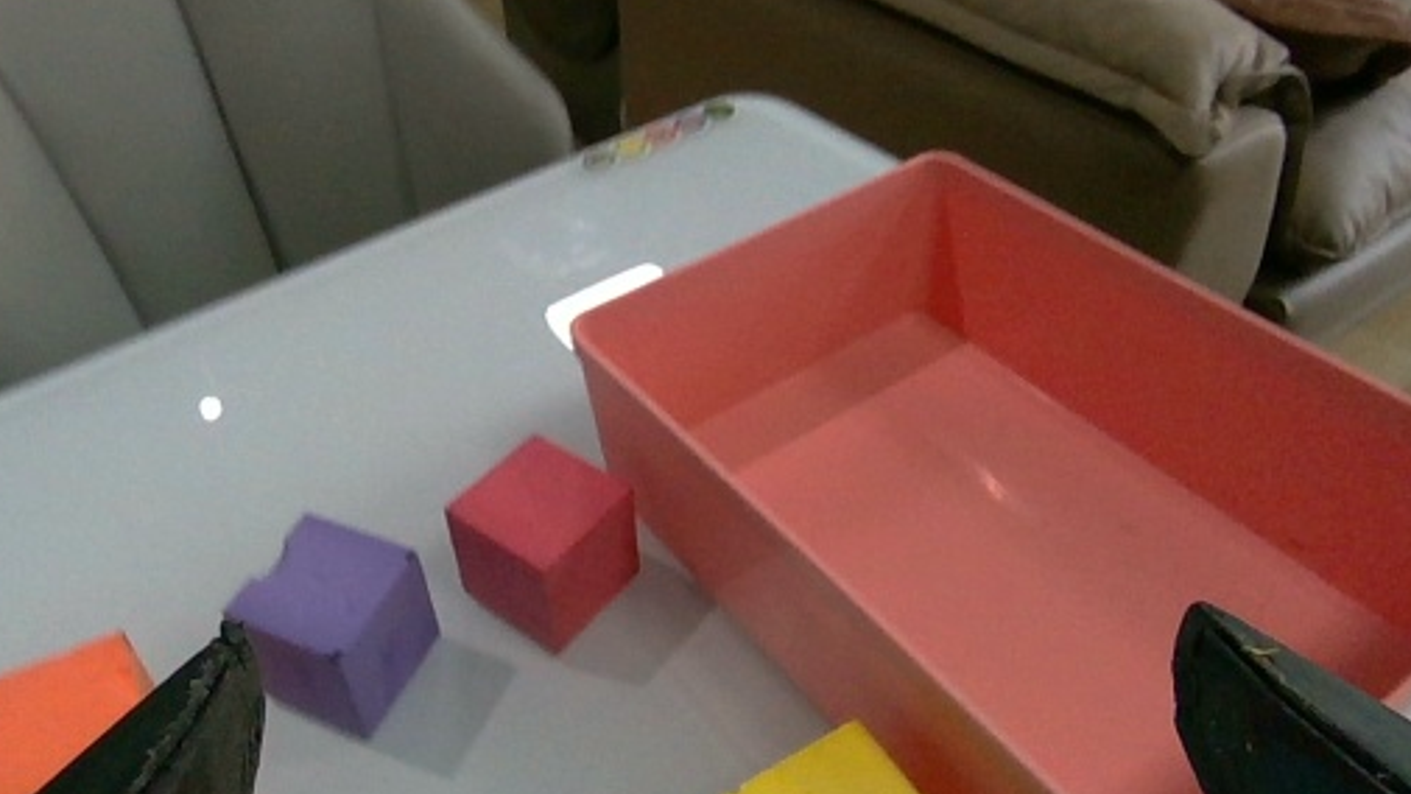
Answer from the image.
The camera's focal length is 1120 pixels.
**Question:** How far does the rough blue block near 339,619 lie from the point of view of this shot? Measure in mm.
**Answer:** 445

**Question:** would the rough blue block near 339,619 be more than 50 mm across
(yes/no)
**Answer:** Yes.

